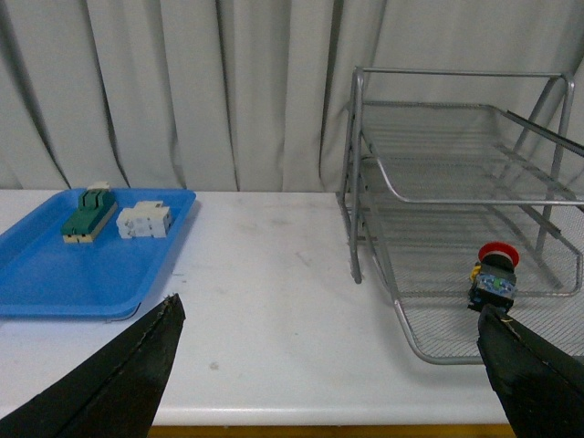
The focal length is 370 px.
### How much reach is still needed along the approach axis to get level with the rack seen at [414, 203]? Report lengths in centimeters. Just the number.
26.7

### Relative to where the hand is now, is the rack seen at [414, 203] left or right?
right

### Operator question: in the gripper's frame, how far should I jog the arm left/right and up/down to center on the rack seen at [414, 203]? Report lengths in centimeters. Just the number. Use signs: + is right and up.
(12.1, -10.3)

